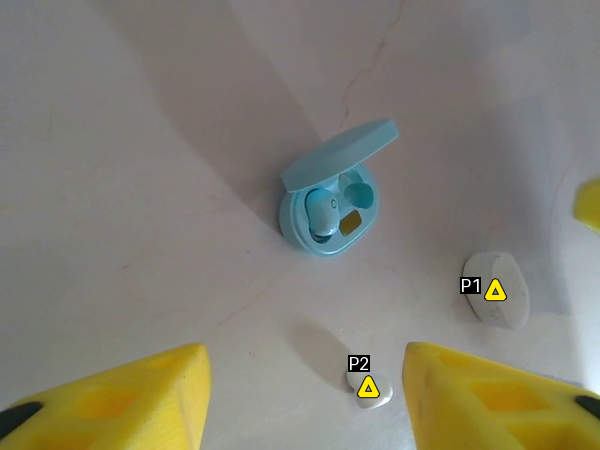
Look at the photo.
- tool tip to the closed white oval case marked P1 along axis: 13 cm.
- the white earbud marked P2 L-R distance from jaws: 3 cm to the right.
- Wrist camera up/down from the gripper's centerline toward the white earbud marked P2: Down.
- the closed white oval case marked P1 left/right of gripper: Right.
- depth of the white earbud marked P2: 19 cm.
